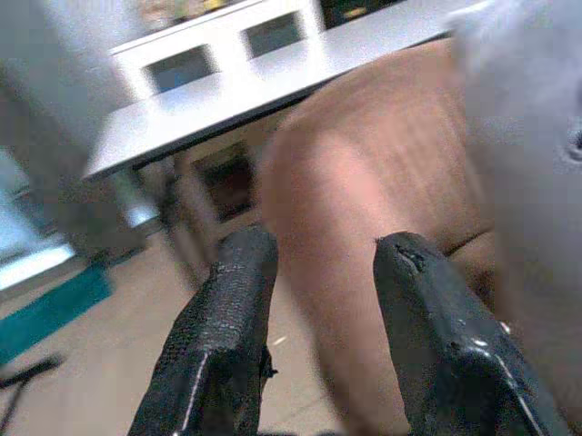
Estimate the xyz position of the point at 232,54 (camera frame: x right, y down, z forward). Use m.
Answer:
(-0.209, -0.539, 1.219)

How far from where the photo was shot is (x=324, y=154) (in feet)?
1.736

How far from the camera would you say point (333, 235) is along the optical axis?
437mm

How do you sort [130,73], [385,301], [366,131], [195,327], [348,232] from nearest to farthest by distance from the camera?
[195,327], [385,301], [348,232], [366,131], [130,73]

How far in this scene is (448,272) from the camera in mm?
74

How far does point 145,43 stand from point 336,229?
102.0 centimetres

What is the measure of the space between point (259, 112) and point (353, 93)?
0.187 meters

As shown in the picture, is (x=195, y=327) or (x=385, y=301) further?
(x=385, y=301)

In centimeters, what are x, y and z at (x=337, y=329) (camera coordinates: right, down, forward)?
(4.5, 11.8, 39.4)

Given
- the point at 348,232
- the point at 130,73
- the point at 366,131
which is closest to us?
the point at 348,232

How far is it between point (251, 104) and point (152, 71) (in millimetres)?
626

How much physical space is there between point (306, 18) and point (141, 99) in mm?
612

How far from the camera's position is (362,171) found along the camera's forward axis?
1.780 feet

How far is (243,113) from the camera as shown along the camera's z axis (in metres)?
0.695

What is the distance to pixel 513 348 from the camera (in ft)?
0.199

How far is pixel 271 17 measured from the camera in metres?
1.215

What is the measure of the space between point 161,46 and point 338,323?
1.094 metres

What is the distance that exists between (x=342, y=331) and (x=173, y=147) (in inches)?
18.48

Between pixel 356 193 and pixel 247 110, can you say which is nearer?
pixel 356 193

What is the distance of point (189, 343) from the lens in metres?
0.060

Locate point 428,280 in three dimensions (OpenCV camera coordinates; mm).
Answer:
(26, 12, 72)

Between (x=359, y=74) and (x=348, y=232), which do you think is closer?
(x=348, y=232)

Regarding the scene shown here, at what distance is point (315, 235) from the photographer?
44.0 centimetres
